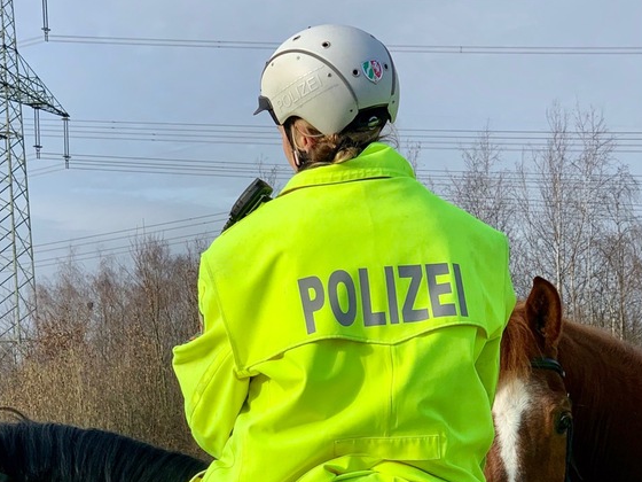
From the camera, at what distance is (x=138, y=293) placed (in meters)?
22.9

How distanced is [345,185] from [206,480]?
68 cm

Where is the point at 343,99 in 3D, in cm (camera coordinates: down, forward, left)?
(-30, 249, -5)

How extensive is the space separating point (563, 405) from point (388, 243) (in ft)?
4.54

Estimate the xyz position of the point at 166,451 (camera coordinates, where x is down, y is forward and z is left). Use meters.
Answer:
(0.68, 3.66, 0.50)

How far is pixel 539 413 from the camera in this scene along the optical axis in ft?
11.1

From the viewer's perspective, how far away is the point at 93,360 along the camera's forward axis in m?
19.7

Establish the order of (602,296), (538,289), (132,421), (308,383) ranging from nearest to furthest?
(308,383)
(538,289)
(132,421)
(602,296)

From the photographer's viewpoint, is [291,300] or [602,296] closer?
[291,300]

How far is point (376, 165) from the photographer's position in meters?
2.38

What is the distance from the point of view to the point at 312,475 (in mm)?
2157

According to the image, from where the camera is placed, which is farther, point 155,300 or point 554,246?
point 554,246

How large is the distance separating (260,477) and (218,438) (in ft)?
0.66

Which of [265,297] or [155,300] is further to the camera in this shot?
[155,300]

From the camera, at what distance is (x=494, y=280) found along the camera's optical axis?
2400 millimetres

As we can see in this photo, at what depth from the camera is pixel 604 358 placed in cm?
366

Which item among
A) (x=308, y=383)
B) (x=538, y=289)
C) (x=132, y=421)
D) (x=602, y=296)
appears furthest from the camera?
(x=602, y=296)

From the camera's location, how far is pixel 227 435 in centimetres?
236

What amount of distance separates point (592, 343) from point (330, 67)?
1.62 metres

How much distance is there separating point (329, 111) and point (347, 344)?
550 mm

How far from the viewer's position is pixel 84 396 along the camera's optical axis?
60.9 ft

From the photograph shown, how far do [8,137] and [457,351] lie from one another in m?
30.4

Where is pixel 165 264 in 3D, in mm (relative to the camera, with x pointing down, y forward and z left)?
(512, 24886, 3396)
